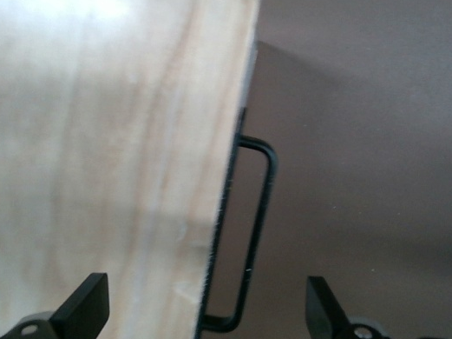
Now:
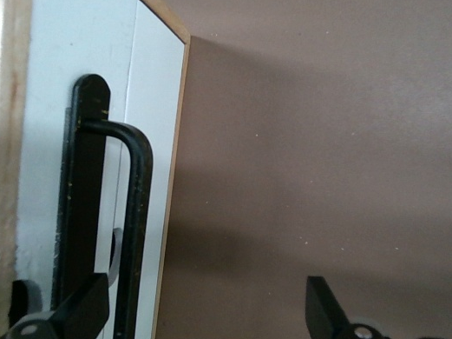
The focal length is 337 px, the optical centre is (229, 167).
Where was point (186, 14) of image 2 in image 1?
[255, 22]
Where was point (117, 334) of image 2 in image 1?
[247, 269]
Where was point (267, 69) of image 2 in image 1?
[318, 73]
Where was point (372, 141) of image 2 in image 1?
[392, 135]
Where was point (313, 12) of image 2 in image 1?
[359, 30]
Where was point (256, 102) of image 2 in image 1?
[306, 99]
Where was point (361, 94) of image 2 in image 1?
[388, 99]
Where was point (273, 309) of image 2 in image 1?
[305, 254]
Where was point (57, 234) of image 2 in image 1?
[219, 210]
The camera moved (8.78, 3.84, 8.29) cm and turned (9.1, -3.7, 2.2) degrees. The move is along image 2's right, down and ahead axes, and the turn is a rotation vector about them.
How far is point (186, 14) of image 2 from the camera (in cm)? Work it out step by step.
Same point in image 1: (255, 22)
Lens distortion: small
Corrected for the turn = (255, 22) rotated by (-9.1, 3.7, -2.2) degrees = (271, 80)
Shift in x = 271 - 186 = 85 px
Pixels from centre = 271 - 229 = 42 px
Depth = (focal length · move right - pixels from centre · move ahead) / shift = (337 · 8.78 - 42 · 8.29) / 85 = (2958.86 - 348.18) / 85 = 2610.68 / 85 = 30.7 cm
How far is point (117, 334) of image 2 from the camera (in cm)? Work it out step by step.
Same point in image 1: (247, 269)
Lens distortion: small
Corrected for the turn = (247, 269) rotated by (-9.1, 3.7, -2.2) degrees = (276, 331)
Shift in x = 276 - 117 = 159 px
Pixels from centre = 276 - 229 = 47 px
Depth = (focal length · move right - pixels from centre · move ahead) / shift = (337 · 8.78 - 47 · 8.29) / 159 = (2958.86 - 389.63) / 159 = 2569.23 / 159 = 16.2 cm
